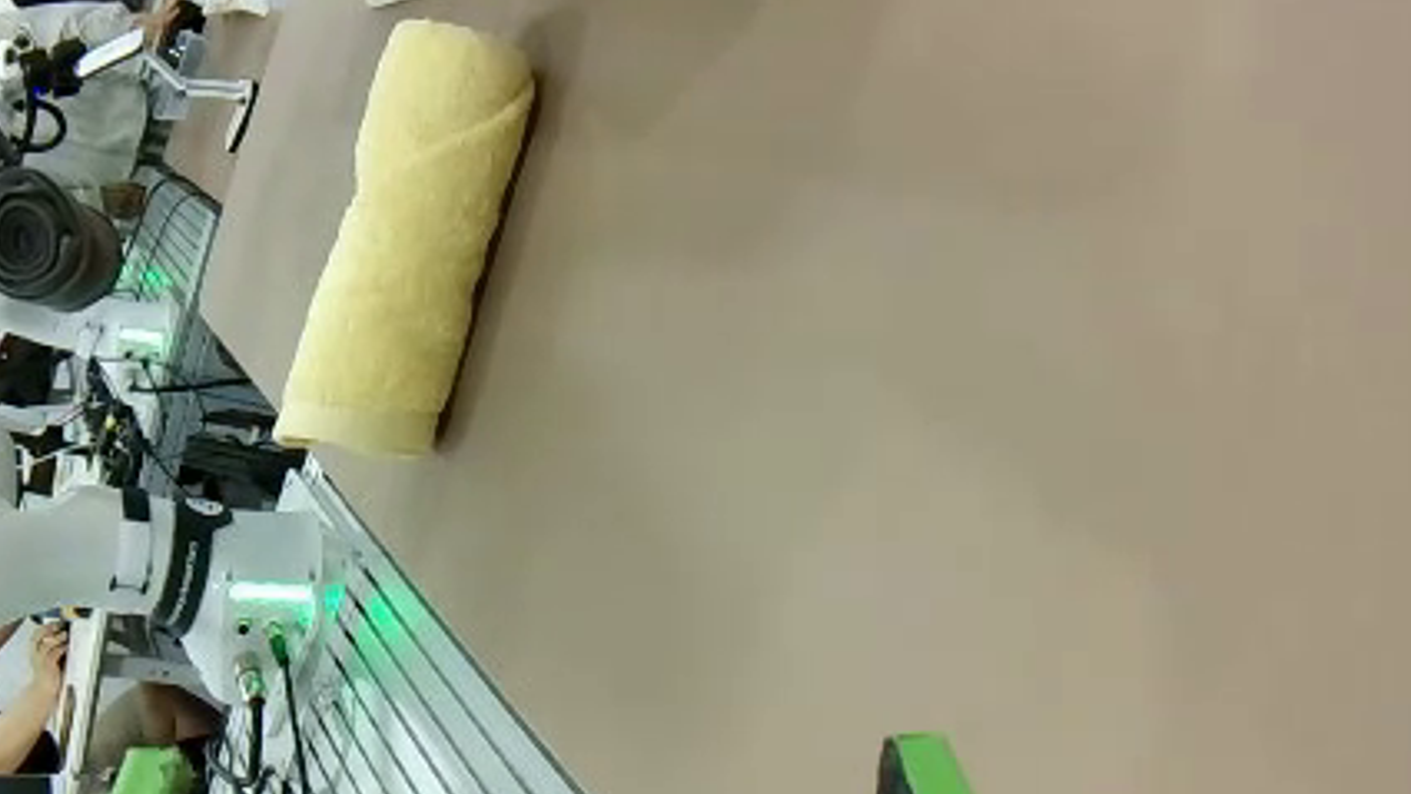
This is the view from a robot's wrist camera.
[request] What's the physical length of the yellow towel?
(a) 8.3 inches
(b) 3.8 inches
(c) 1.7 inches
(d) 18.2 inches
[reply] (a)
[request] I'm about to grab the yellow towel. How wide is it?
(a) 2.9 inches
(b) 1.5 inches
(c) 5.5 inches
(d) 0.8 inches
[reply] (a)
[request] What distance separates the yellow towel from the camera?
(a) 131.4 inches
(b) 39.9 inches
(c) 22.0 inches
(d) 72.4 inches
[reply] (c)
